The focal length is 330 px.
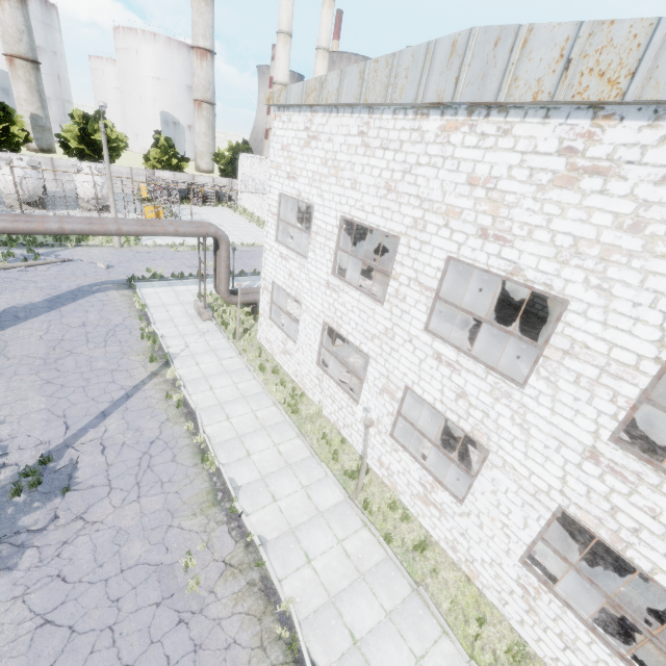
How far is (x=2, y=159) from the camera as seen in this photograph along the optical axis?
33562mm

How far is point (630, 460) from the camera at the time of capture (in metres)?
5.92

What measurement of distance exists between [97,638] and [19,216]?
15.3 m

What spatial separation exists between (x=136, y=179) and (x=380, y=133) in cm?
5272

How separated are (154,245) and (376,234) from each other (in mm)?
21328

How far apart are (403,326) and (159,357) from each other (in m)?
11.9

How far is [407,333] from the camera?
9.68 m

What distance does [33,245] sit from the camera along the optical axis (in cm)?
2514

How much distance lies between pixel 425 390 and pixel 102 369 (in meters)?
13.4

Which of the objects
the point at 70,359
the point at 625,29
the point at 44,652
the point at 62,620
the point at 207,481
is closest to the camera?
the point at 625,29

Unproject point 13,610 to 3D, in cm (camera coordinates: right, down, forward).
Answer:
(-682, 591, 710)

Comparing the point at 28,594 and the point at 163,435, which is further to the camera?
the point at 163,435

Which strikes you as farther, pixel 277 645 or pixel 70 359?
pixel 70 359

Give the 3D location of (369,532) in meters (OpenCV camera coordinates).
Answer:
(1.10, 5.92, 9.89)

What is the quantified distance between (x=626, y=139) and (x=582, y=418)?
4.87m

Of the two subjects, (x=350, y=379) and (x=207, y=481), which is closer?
(x=207, y=481)

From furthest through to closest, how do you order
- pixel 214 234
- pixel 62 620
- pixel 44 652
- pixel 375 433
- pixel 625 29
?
pixel 214 234 > pixel 375 433 > pixel 62 620 > pixel 44 652 > pixel 625 29

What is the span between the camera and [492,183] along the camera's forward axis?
23.3 feet

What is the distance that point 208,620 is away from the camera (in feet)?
24.5

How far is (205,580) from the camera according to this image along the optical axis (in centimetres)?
814

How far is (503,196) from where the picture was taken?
275 inches

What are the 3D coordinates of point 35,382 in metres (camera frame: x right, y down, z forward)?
(-11.61, 1.93, 13.01)

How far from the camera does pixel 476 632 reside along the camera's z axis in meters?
8.01
